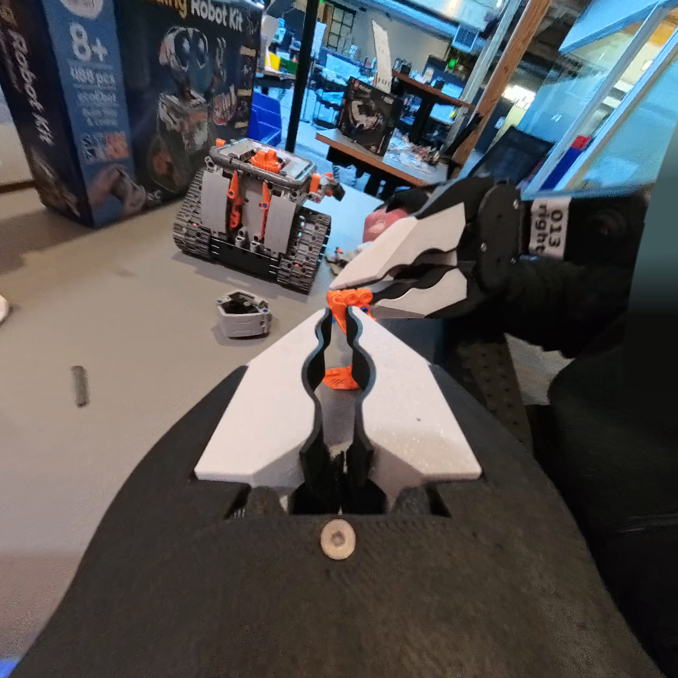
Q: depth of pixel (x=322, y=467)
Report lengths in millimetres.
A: Approx. 205 millimetres.
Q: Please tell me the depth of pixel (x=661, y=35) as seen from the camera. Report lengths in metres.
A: Approx. 3.161 metres.
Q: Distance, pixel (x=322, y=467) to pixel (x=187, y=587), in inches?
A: Approx. 6.7 inches.
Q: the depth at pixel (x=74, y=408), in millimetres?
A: Approx. 187 millimetres.
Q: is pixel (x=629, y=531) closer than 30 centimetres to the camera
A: Yes.
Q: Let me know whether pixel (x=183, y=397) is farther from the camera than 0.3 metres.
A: No.
